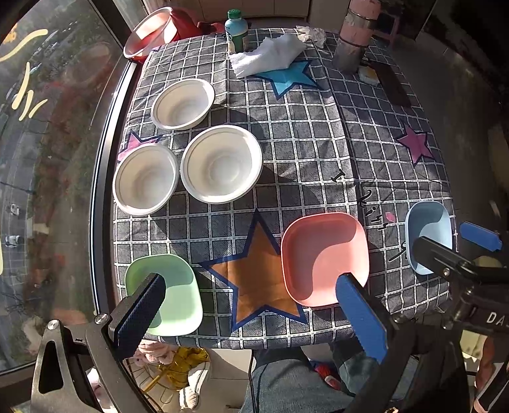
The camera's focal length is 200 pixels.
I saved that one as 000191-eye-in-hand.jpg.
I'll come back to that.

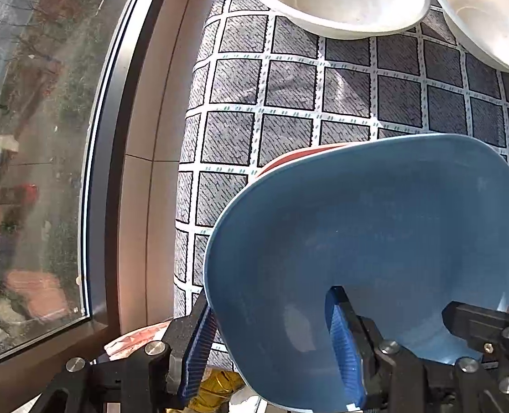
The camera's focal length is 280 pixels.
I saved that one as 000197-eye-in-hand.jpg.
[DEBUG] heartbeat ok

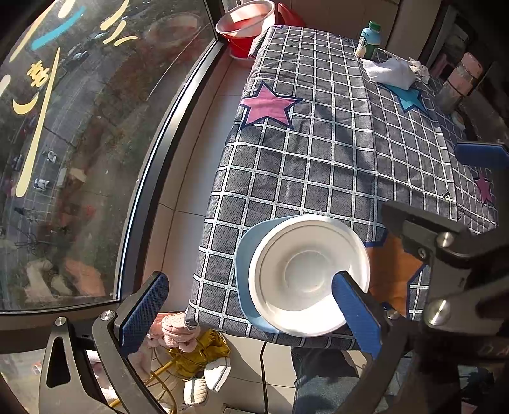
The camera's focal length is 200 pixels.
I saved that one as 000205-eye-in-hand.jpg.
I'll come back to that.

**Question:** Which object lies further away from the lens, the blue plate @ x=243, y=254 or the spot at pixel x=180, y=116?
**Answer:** the spot at pixel x=180, y=116

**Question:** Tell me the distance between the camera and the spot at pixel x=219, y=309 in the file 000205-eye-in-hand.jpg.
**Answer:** 25.9 centimetres

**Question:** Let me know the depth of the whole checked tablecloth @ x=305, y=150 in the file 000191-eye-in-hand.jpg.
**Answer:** 38.0 centimetres

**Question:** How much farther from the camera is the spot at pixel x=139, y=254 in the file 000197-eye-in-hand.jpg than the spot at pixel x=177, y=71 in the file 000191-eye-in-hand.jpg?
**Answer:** 41.9 centimetres

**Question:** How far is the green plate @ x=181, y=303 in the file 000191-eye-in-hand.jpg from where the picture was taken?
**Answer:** 34.4 centimetres

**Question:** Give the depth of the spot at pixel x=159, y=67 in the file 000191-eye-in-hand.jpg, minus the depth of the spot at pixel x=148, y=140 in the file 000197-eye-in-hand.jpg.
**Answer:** -40.5 centimetres

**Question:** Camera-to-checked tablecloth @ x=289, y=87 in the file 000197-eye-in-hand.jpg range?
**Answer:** 19.0 centimetres

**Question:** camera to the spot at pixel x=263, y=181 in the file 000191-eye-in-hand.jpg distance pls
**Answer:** 37.5 centimetres

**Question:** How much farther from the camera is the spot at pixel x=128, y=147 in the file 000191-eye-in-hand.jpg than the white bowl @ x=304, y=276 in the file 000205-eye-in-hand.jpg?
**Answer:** 17.7 centimetres

